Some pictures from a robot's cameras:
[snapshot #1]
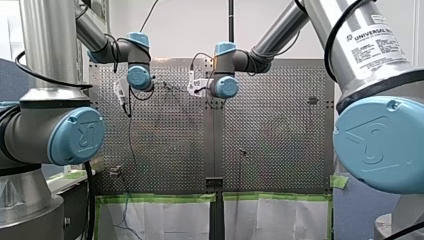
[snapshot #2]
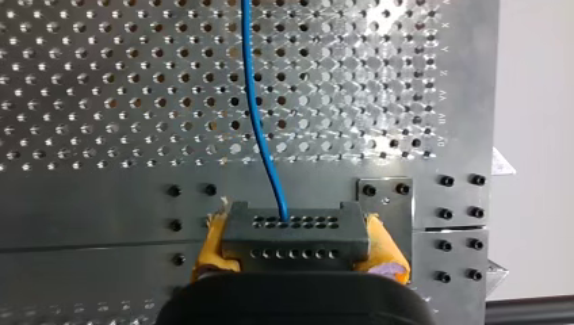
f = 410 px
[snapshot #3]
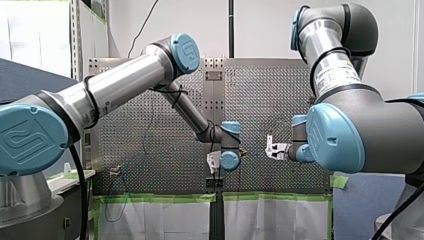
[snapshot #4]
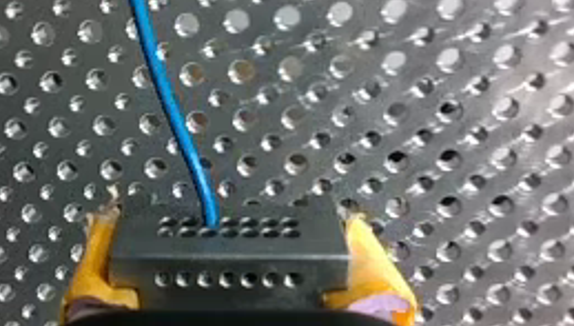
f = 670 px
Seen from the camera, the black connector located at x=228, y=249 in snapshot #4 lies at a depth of 113 millimeters.
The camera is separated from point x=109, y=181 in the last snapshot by 284 millimeters.
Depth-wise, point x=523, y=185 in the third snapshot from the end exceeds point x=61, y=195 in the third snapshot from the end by 61 millimeters.
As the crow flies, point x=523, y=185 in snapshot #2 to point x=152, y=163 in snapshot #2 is 352 millimeters.
